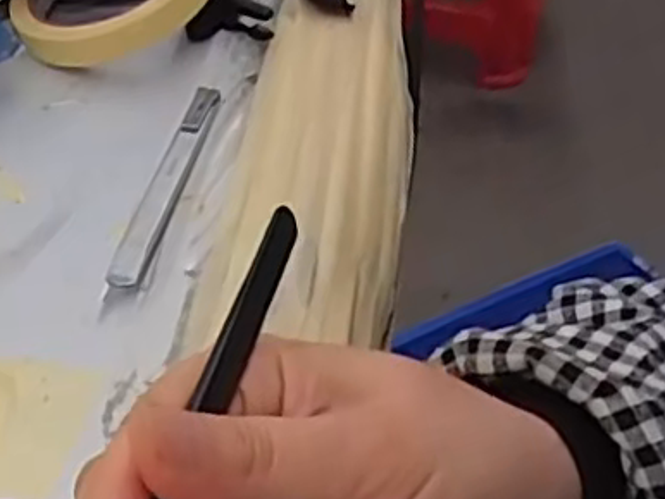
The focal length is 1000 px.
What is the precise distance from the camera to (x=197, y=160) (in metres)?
0.401

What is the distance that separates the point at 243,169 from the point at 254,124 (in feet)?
0.100

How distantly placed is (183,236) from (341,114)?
102 mm

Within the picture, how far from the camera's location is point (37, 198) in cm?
37.7

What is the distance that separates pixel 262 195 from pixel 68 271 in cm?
8.3

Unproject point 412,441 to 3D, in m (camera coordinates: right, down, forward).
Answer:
(0.016, 0.040, 0.215)

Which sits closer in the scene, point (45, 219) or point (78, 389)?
point (78, 389)

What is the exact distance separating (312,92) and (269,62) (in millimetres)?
29

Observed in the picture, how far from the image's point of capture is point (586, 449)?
0.270m

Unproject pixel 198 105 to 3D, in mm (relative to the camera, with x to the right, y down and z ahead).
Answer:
(-58, -63, 430)

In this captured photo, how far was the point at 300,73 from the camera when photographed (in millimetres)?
452

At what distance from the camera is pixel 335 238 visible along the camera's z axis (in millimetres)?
376

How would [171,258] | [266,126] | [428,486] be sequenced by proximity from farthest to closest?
[266,126]
[171,258]
[428,486]

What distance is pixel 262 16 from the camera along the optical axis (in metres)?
0.473

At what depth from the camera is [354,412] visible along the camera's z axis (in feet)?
0.727

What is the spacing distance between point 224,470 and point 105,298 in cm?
15.7

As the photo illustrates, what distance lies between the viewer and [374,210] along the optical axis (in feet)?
1.301

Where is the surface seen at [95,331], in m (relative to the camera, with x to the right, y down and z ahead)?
(-0.080, 0.028, 0.331)

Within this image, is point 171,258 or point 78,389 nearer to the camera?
point 78,389

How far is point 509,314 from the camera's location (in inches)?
54.53

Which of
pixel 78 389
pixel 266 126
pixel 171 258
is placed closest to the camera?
pixel 78 389

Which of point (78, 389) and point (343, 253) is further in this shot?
point (343, 253)

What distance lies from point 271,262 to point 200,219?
0.134m
